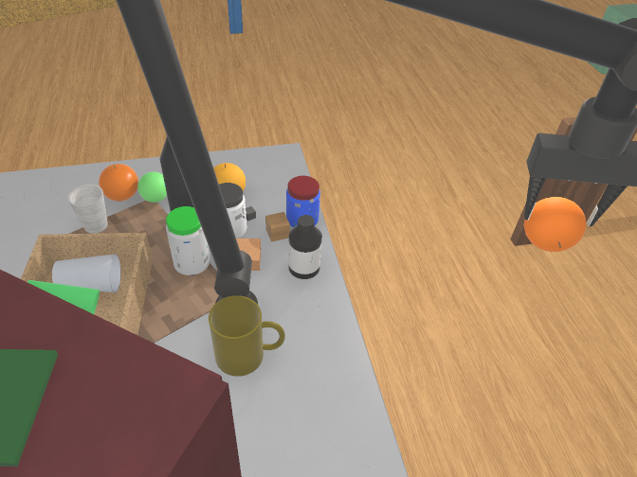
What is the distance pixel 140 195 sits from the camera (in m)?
1.137

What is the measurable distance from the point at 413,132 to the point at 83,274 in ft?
7.137

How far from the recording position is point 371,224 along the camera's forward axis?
231.1 centimetres

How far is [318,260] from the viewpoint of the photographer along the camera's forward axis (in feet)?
3.323

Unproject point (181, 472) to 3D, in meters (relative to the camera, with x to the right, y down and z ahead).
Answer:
(-0.101, 0.173, 0.390)

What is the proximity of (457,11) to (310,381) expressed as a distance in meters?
0.585

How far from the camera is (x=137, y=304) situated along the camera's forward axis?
3.030ft

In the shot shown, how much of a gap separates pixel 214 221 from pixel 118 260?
1.056 feet

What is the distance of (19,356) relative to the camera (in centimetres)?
41.9

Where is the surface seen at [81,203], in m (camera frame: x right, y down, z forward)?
(-0.489, -0.072, 1.079)

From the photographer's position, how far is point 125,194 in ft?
3.698

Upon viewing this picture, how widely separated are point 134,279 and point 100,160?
185.0 cm

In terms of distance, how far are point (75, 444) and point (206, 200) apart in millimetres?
413

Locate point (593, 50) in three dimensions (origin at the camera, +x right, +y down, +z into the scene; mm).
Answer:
(296, -203, 600)

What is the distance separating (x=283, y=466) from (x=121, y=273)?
0.482m

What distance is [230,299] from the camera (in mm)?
857

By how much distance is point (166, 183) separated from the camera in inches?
38.97

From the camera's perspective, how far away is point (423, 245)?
7.341 feet
